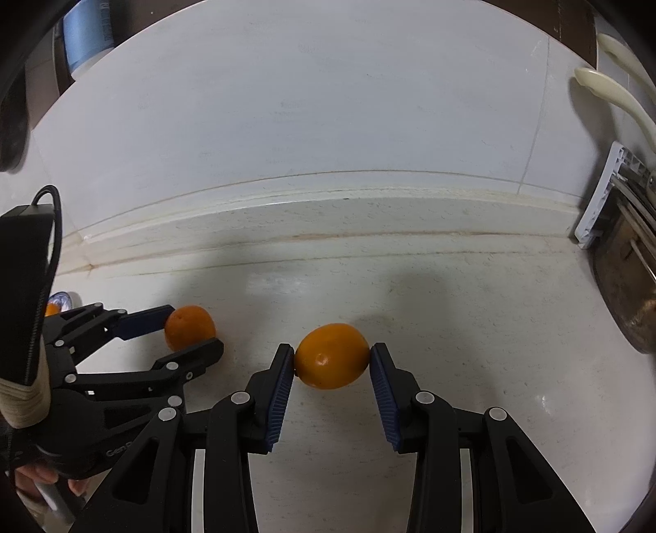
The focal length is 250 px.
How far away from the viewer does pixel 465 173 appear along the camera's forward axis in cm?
20.5

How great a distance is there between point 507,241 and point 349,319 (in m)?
0.205

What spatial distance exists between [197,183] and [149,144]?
0.067 meters

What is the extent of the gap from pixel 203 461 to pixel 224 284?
153mm

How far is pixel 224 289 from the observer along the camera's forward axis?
0.213 m

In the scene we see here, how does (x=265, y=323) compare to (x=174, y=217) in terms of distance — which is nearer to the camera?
(x=265, y=323)

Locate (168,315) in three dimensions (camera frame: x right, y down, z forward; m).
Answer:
(-0.127, 0.025, 0.166)

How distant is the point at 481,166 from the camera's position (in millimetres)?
197

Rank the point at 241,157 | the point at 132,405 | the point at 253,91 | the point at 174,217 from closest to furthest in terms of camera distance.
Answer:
the point at 132,405, the point at 253,91, the point at 241,157, the point at 174,217

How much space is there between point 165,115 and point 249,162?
0.316 feet

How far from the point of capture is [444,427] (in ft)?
0.203

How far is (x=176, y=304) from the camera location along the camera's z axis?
0.205 metres

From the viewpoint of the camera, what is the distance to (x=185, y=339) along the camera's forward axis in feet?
0.488

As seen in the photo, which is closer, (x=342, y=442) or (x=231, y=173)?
(x=342, y=442)

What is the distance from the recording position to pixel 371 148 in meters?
0.192

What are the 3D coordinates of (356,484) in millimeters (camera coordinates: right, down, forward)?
(14, 118, 112)

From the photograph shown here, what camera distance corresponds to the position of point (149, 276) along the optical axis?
0.760 feet
